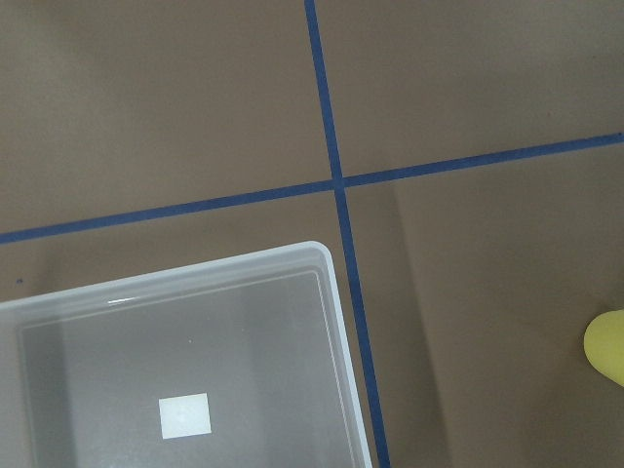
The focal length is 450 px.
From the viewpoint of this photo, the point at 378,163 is 429mm away.
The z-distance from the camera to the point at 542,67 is 430mm.
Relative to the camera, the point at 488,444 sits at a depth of 399mm.
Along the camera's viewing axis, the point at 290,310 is 418mm out.
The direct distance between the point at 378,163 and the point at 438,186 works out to 60mm.
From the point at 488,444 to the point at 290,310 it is 211mm.
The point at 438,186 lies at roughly 424mm from the camera.
